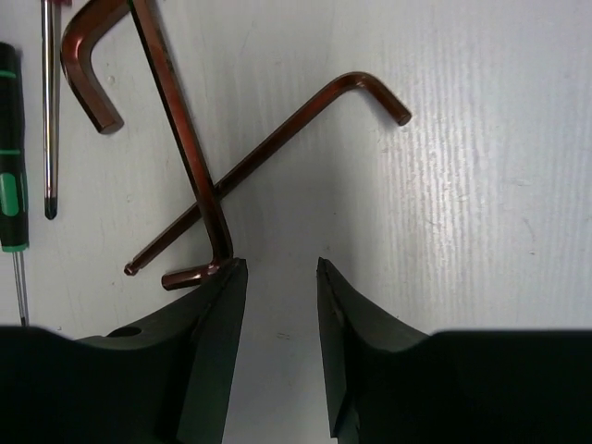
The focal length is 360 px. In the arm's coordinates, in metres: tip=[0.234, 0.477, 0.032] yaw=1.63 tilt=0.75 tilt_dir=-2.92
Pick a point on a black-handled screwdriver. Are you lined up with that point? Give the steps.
Black-handled screwdriver: at (13, 178)
Where the gripper would land if lowered vertically: (287, 258)
Gap right in the image ≈ -0.133 m
Gap up in the image ≈ 0.035 m
Image right, in the arm's axes = (cos(yaw), sin(yaw)) = (cos(1.63), sin(1.63)) = (-0.059, 0.998)
Image up, in the arm's axes = (-sin(yaw), cos(yaw)) = (-0.998, -0.059)
Move = gap right × image right + gap up × image up = -0.133 × (-0.059, 0.998) + 0.035 × (-0.998, -0.059) = (-0.027, -0.135) m
Target = tip + move = (0.234, 0.477) + (-0.027, -0.135) = (0.207, 0.342) m
Length of the move = √((-0.027)² + (-0.135)²) = 0.138 m
Lined up (within 0.02 m)? 0.138 ≥ 0.02, so no
